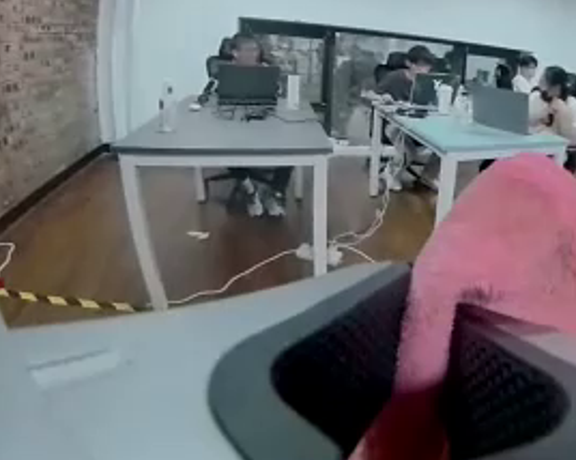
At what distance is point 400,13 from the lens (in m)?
2.541

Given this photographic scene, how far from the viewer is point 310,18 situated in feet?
8.710

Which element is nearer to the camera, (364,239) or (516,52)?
(364,239)

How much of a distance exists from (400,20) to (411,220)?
2.044 m

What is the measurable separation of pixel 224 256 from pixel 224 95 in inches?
33.63

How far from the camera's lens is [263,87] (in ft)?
5.838

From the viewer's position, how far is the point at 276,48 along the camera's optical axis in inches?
113.64

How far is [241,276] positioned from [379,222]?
0.914 metres

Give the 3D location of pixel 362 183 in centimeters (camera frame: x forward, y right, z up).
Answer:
(266.6, 59.3, 36.4)

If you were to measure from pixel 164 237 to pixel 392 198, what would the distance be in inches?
60.62

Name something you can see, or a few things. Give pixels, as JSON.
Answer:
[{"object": "pink cloth", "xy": [501, 237]}]

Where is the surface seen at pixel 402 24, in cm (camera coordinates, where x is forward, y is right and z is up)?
(260.1, 101.0, 197.9)

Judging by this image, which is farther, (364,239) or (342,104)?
(342,104)

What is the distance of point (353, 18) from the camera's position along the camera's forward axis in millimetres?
2618

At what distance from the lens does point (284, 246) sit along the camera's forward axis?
6.440ft

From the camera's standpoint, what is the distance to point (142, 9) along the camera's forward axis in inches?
104.91

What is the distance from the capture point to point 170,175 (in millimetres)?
2871

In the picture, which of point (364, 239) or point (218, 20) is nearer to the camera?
point (364, 239)
